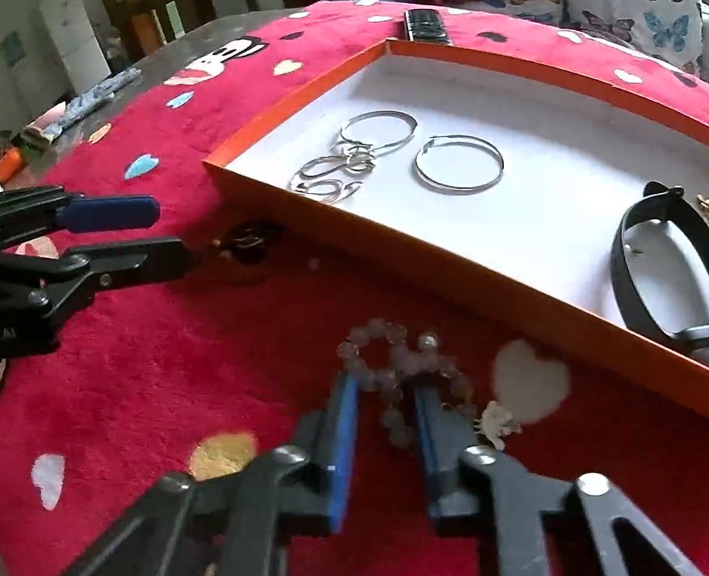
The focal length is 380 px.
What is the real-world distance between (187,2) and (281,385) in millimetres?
3538

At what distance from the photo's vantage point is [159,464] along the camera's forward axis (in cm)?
12.1

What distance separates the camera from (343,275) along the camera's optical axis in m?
0.159

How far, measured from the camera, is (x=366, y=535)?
0.099 meters

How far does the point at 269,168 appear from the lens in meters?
0.218

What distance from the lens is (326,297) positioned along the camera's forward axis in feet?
0.505

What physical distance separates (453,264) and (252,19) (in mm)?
672

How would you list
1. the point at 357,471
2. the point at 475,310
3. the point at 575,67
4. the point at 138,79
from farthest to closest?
the point at 138,79 > the point at 575,67 > the point at 475,310 > the point at 357,471

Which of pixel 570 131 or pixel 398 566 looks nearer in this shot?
pixel 398 566

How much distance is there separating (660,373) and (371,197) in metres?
0.151

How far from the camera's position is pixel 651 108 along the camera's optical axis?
0.167 metres

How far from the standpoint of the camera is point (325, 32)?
0.375 metres

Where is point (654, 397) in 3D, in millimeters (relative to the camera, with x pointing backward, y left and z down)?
(-102, -110, 41)

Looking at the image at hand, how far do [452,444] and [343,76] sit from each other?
25.3 cm

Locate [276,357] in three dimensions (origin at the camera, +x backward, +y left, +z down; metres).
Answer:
(-0.142, 0.030, 0.027)

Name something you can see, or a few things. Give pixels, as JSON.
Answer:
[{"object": "beaded bracelet", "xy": [404, 356]}]

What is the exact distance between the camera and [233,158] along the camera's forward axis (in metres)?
0.203

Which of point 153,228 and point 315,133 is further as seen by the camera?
point 315,133
